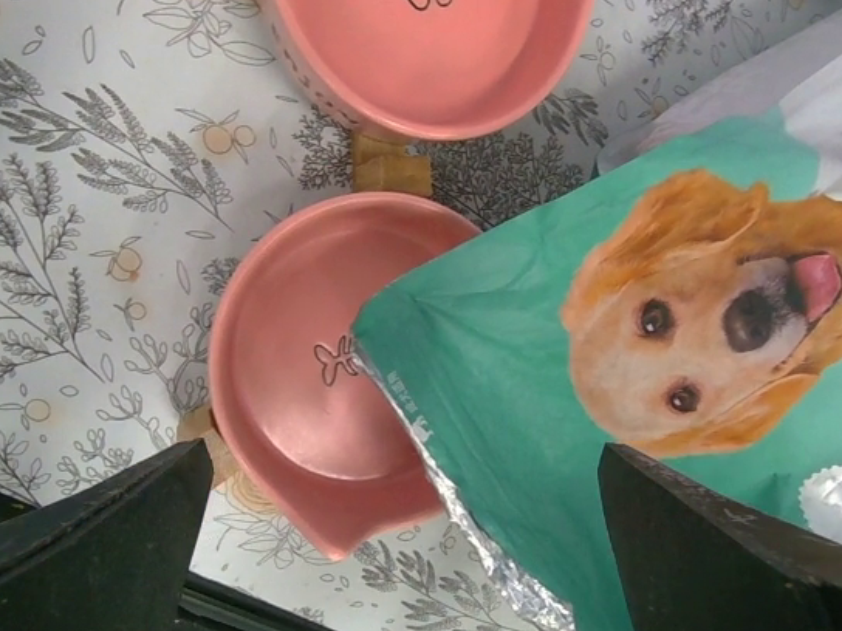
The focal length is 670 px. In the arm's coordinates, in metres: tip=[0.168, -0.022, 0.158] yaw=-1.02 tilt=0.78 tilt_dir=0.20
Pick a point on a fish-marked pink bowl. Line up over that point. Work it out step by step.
Fish-marked pink bowl: at (310, 427)
Going straight down, the gripper lands at: (304, 373)
Error right in the image: about 0.003 m
Error up in the image: about -0.023 m
Image right, in the arm's axes = (cos(yaw), sin(yaw)) = (cos(-1.02), sin(-1.02)) = (0.523, -0.852)
Image up, in the arm's axes = (-sin(yaw), cos(yaw)) = (0.852, 0.523)
Move = error right * image right + error up * image up = 0.003 * (0.523, -0.852) + (-0.023) * (0.852, 0.523) = (-0.018, -0.015) m
Goal = tip + move = (0.168, -0.022) + (-0.018, -0.015) = (0.150, -0.037) m
Length of the move = sqrt((-0.018)^2 + (-0.015)^2) = 0.023 m
Already lined up (within 0.02 m)? 0.023 >= 0.02, so no
